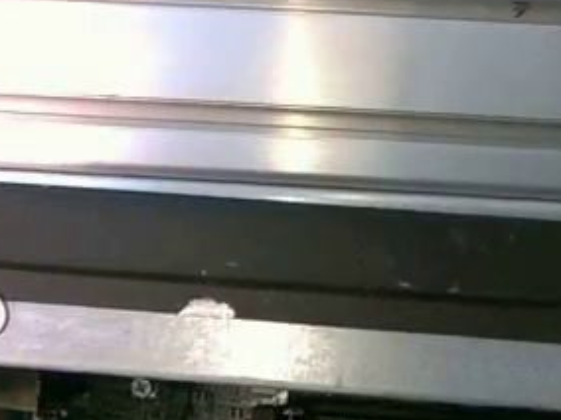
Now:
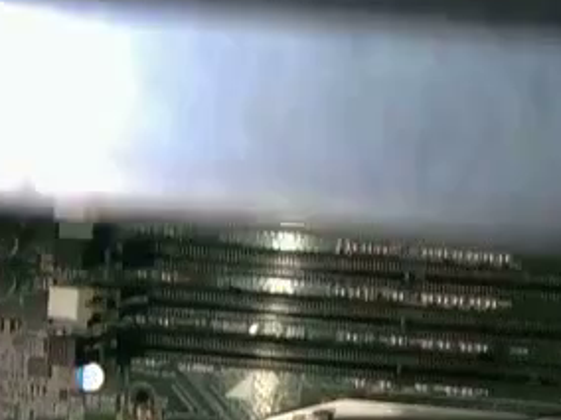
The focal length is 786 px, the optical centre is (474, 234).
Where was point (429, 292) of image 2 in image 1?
hidden
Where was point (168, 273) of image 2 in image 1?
hidden
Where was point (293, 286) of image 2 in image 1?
hidden
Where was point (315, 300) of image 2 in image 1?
hidden
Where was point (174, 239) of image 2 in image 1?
hidden
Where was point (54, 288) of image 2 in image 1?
hidden
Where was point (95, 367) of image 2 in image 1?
out of view
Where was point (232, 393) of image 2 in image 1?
out of view
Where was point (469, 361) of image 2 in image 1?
out of view
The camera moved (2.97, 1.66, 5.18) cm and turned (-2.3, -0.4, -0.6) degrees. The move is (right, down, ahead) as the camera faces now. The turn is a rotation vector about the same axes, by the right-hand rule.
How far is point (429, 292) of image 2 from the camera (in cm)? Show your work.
In image 1: hidden, so can't triangulate
Depth ~ 17.7 cm
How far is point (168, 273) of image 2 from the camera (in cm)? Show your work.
In image 1: hidden, so can't triangulate
Depth ~ 17.8 cm
